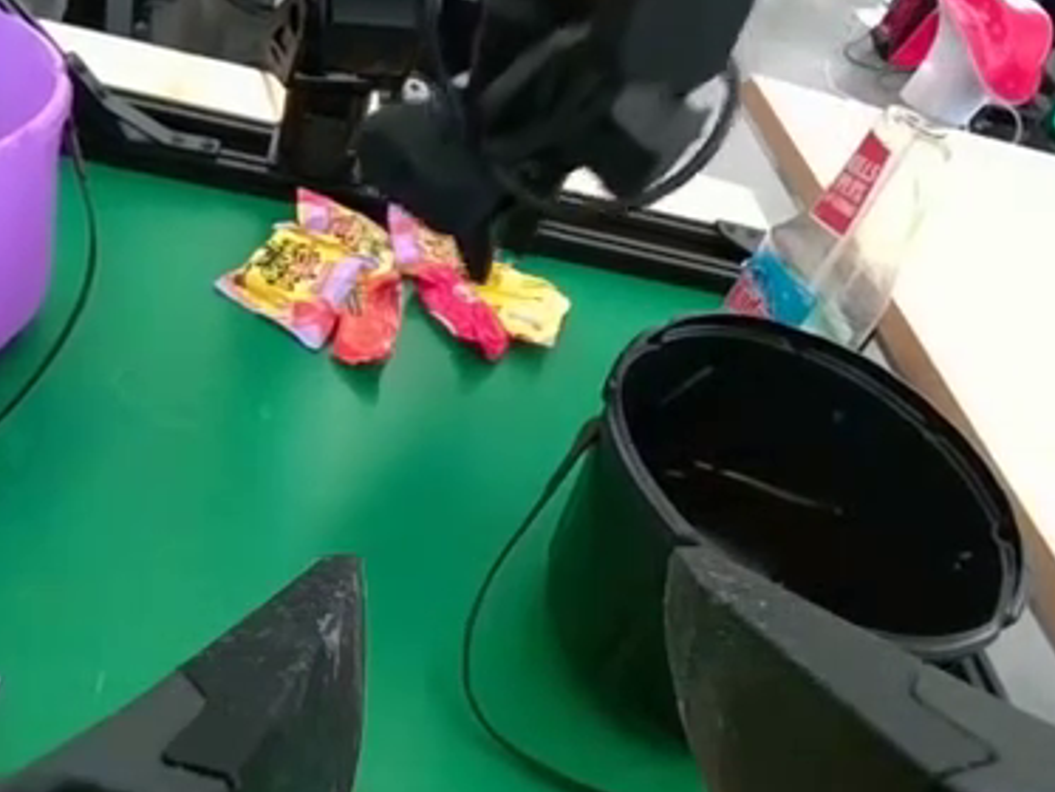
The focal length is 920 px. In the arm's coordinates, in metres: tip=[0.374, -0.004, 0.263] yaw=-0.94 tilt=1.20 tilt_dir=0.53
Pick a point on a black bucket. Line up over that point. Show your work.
Black bucket: pixel (779, 456)
Where the gripper would land: below the picture
Error right in the picture ≈ 0.219 m
Error up in the picture ≈ 0.268 m
Picture right, in the arm's axes = (cos(yaw), sin(yaw)) = (cos(-0.94), sin(-0.94)) = (0.590, -0.808)
Picture up, in the arm's axes = (-sin(yaw), cos(yaw)) = (0.808, 0.590)
Move = error right * picture right + error up * picture up = 0.219 * (0.590, -0.808) + 0.268 * (0.808, 0.590) = (0.346, -0.019) m
New position = tip + move = (0.374, -0.004) + (0.346, -0.019) = (0.720, -0.023) m
Distance to move = sqrt(0.346^2 + (-0.019)^2) = 0.347 m
Lined up before moving (within 0.02 m)? 0.347 >= 0.02, so no
